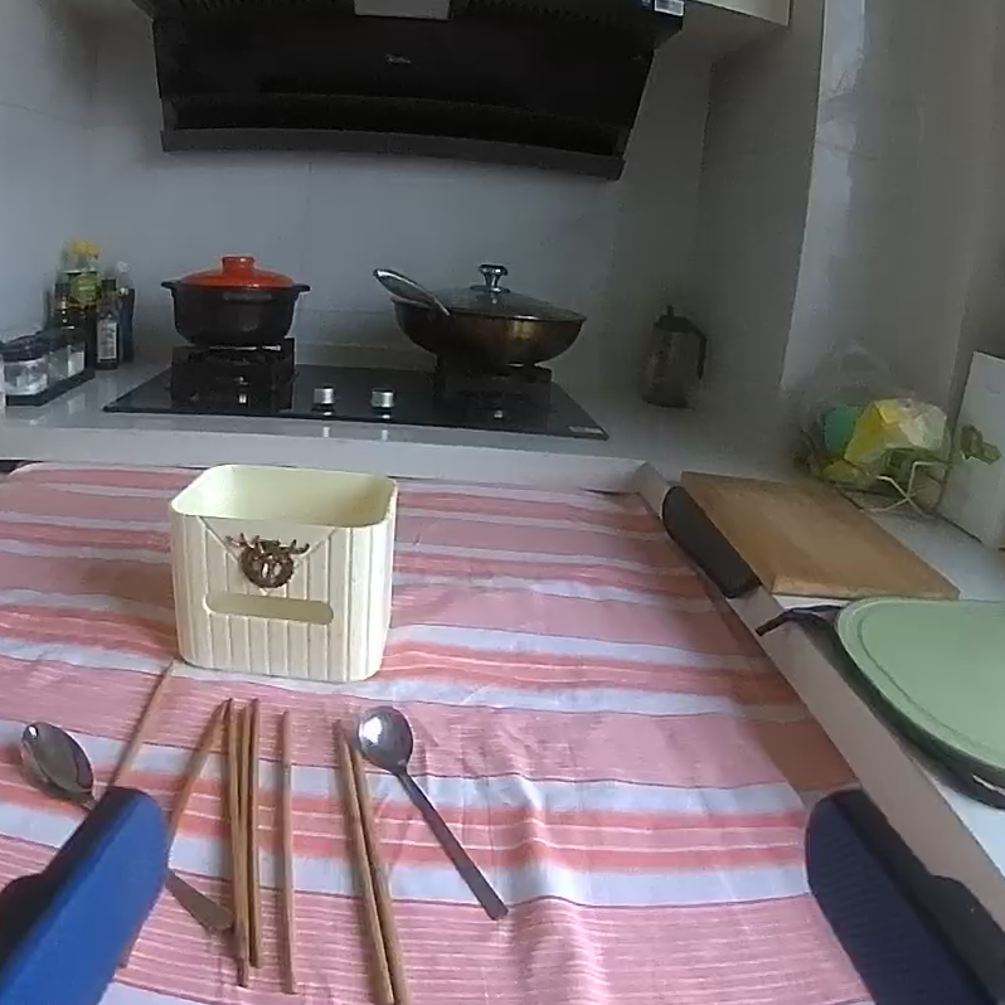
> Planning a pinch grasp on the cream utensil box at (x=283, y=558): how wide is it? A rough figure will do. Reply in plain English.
Maybe 6 inches.
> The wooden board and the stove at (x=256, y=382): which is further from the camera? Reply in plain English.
The stove sits farther back.
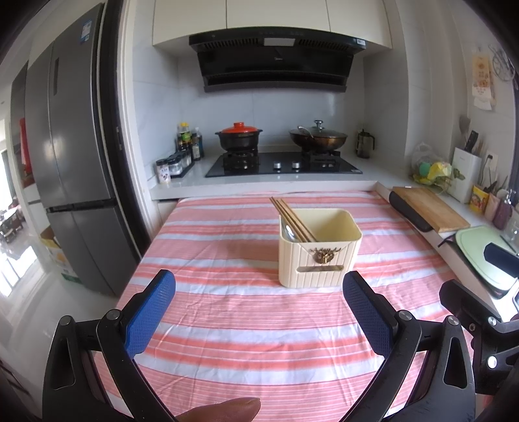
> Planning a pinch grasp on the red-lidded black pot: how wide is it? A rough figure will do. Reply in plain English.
Maybe 8 inches.
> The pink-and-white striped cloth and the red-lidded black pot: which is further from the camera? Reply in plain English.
The red-lidded black pot sits farther back.
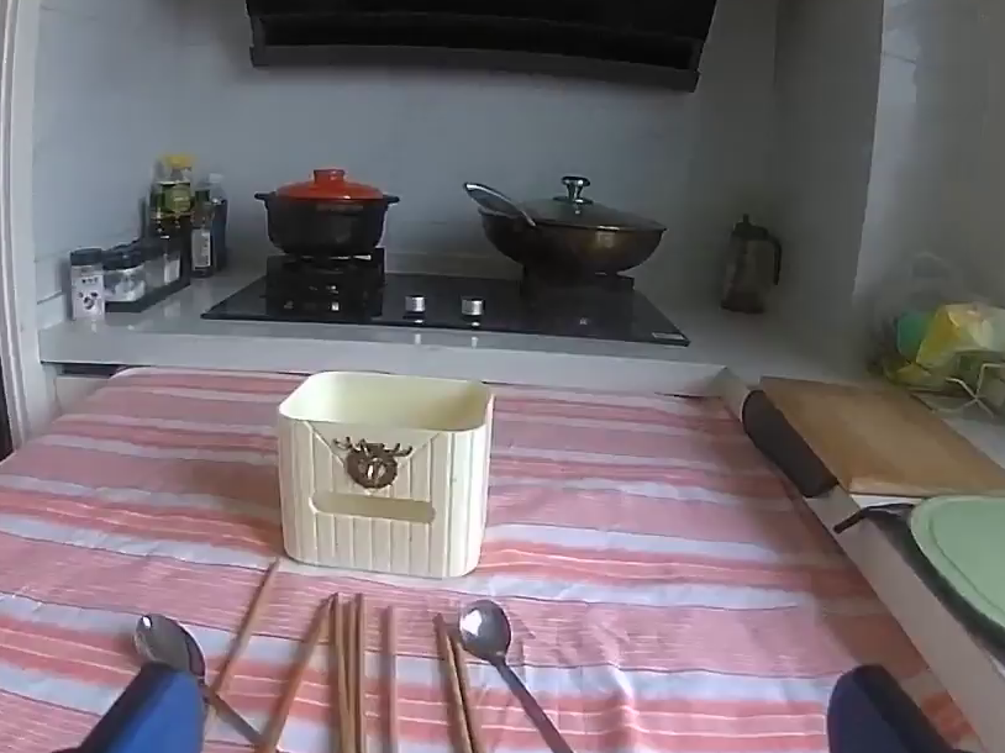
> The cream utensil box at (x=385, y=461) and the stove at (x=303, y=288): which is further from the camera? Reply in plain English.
The stove sits farther back.
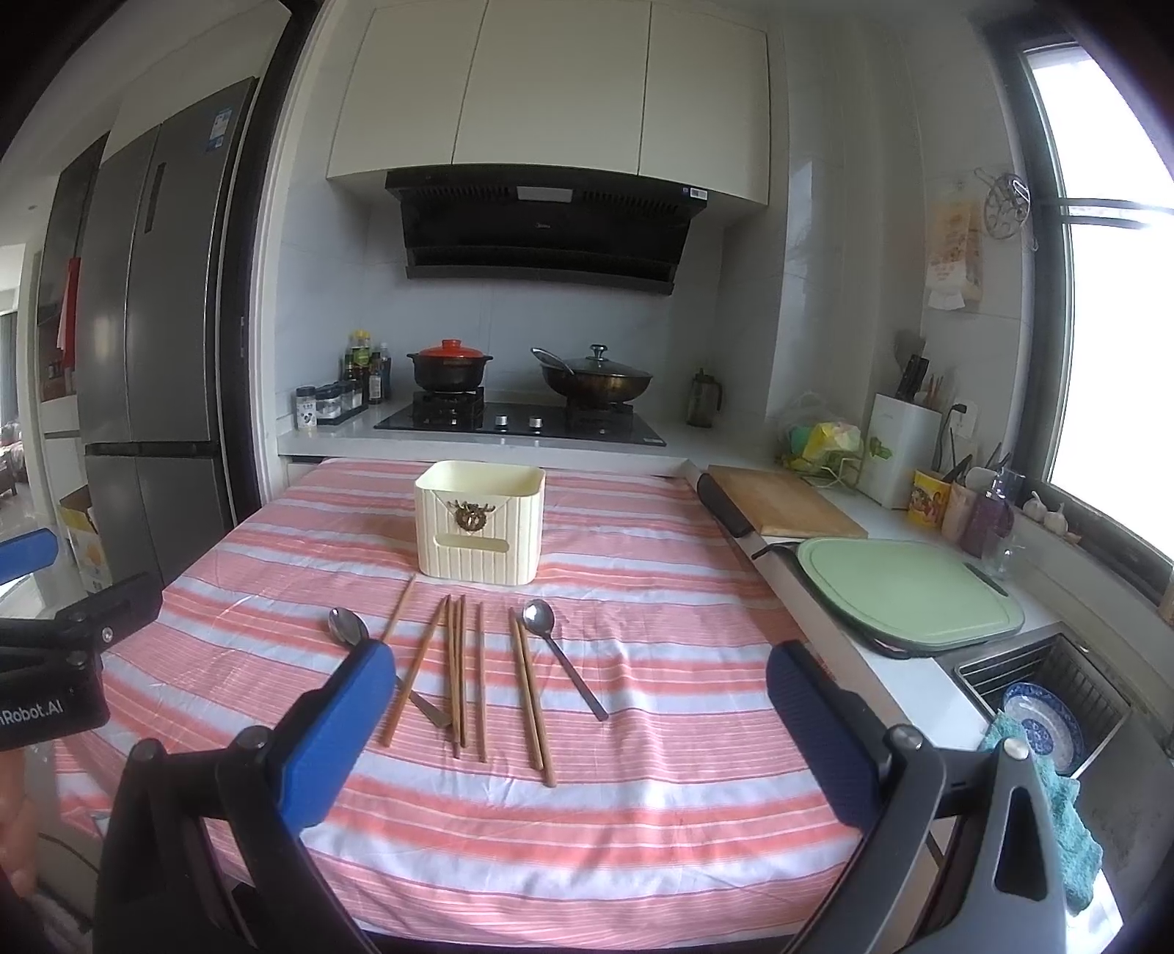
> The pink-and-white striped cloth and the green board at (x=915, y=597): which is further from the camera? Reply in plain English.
The green board sits farther back.
